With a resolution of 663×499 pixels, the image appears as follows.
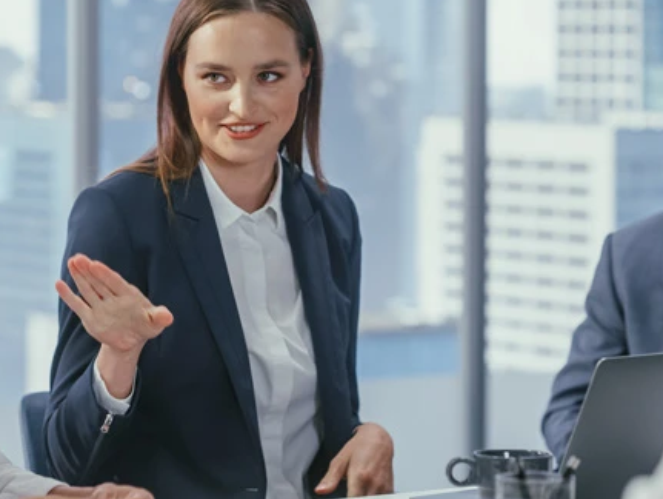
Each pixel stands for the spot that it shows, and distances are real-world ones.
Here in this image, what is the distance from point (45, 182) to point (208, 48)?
2847mm

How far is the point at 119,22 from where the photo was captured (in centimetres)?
758

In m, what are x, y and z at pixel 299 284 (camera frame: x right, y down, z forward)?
(-0.07, 0.07, 4.99)

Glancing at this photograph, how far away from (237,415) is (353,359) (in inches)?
21.5

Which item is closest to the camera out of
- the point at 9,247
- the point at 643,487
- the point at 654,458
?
the point at 643,487

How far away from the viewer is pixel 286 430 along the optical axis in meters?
4.79

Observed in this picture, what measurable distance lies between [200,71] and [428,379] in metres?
4.05

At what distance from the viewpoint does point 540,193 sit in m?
8.77

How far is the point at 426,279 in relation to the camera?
8699 mm

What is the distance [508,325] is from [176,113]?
4.04m

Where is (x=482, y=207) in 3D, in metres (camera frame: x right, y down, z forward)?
(0.55, -0.15, 8.70)

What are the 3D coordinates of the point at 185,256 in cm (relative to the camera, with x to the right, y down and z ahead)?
(-29, 1, 472)

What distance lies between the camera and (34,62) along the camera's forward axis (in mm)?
7382

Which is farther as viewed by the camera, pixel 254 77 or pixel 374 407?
pixel 374 407

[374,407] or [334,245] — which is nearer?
[334,245]

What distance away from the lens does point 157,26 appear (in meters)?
7.66

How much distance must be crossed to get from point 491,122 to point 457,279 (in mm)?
585

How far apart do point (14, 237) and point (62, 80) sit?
517 millimetres

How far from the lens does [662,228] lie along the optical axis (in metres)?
5.34

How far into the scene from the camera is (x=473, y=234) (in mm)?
8712

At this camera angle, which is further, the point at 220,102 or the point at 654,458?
the point at 220,102

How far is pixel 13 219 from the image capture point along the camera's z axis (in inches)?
296

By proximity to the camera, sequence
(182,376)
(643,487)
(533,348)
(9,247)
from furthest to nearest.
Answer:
1. (533,348)
2. (9,247)
3. (182,376)
4. (643,487)
